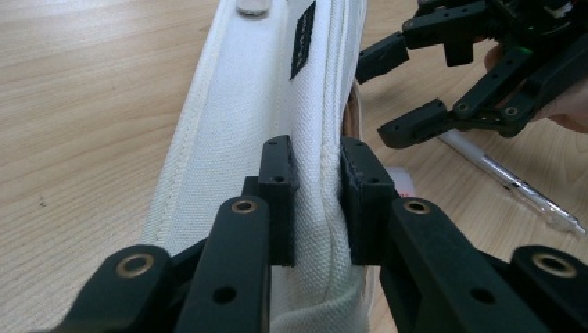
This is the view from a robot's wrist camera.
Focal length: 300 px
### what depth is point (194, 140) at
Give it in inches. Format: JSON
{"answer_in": 7.0}

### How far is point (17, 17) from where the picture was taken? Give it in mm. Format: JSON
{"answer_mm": 194}

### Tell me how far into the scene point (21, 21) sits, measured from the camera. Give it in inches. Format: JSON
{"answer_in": 7.6}

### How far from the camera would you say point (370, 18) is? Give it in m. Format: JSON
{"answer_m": 0.317}

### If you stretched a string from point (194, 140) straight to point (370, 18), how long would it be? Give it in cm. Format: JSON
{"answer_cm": 24.2}

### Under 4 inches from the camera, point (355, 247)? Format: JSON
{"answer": true}

